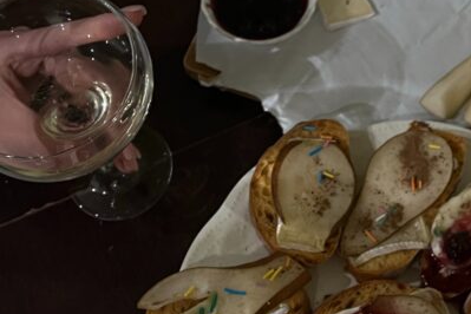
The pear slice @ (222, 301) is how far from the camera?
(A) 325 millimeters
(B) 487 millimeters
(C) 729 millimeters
C
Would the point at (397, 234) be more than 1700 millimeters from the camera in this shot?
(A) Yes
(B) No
B
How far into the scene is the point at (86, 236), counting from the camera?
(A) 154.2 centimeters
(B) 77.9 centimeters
B
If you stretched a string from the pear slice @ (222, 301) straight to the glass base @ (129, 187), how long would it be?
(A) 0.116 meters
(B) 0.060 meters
A
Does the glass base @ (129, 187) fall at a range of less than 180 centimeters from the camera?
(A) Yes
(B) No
A
